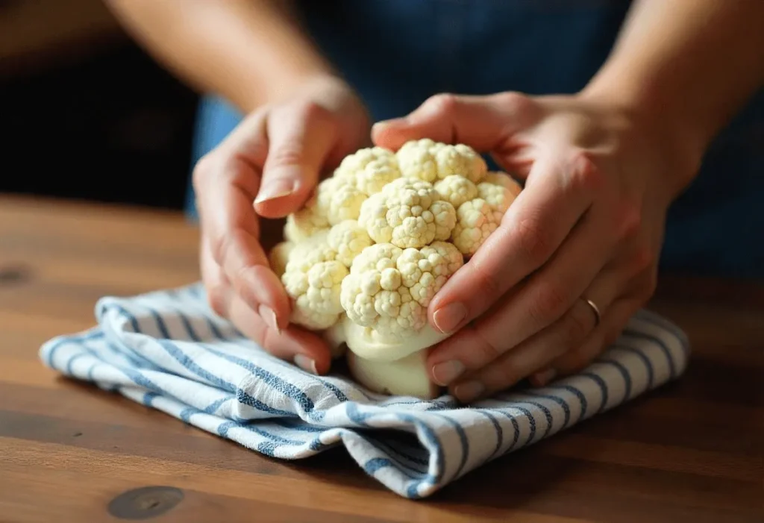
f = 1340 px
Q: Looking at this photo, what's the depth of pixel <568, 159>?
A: Roughly 70.7 centimetres.
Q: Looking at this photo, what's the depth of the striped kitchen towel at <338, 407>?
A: Roughly 65.7 centimetres.
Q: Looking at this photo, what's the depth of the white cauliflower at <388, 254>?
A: Roughly 68.9 centimetres.
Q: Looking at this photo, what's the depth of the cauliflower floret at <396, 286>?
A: Roughly 67.5 centimetres.
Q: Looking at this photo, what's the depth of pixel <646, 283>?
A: Roughly 76.2 centimetres.
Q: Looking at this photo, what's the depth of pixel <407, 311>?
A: Roughly 67.2 centimetres.
